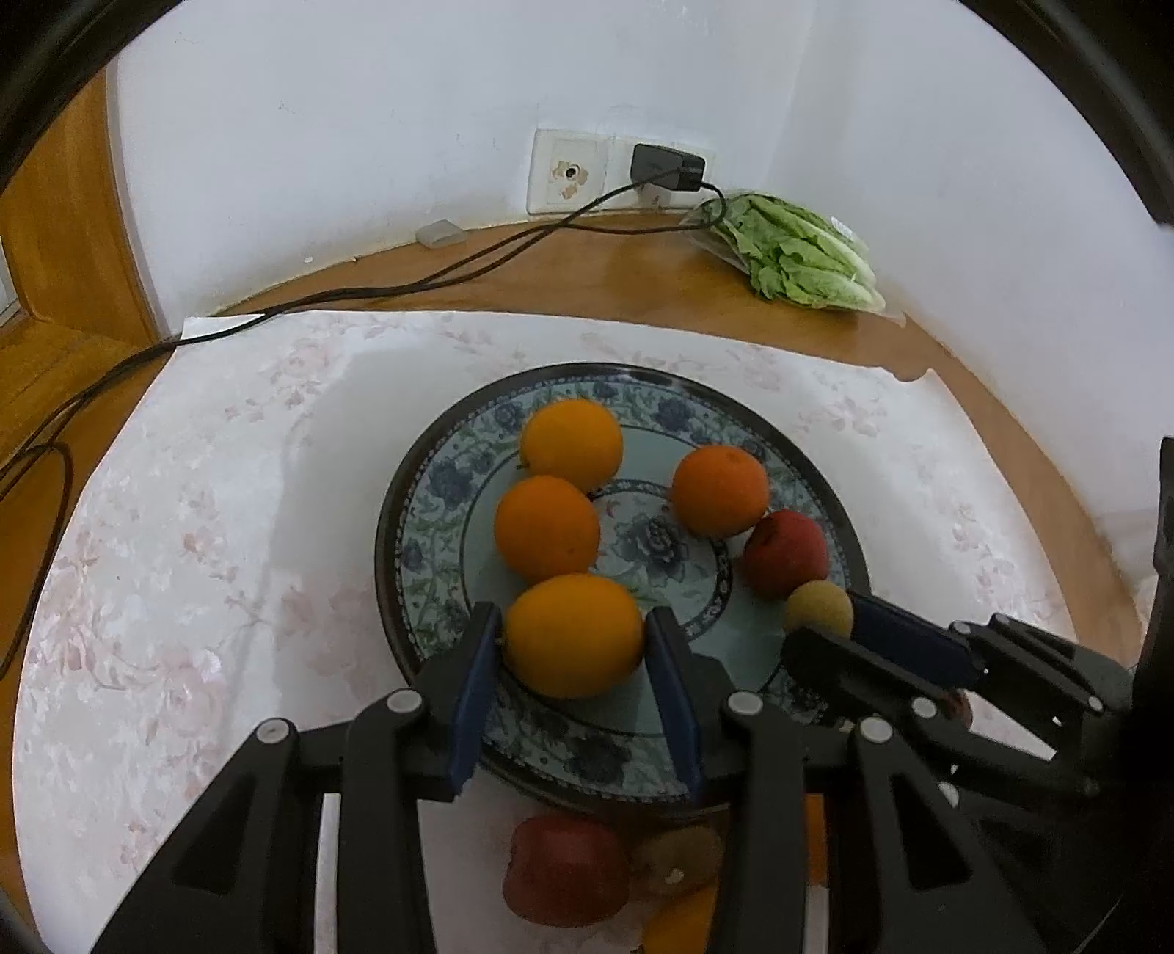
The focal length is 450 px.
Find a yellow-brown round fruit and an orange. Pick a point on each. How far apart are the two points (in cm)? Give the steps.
Yellow-brown round fruit: pixel (572, 630), depth ≈ 10.7 cm
Orange: pixel (544, 521), depth ≈ 12.4 cm
Difference in the image plane ≈ 2.7 cm
Depth difference = 12.4 − 10.7 = 1.7 cm
Distance = √(difference in the image plane² + depth difference²) = √(2.7² + 1.7²) = 3.2 cm
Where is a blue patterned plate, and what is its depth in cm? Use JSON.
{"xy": [596, 756], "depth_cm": 10.8}
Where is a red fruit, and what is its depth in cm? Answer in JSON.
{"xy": [784, 555], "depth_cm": 13.3}
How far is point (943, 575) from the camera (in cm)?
17.3
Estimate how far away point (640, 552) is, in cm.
15.5
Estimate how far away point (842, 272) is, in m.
0.329
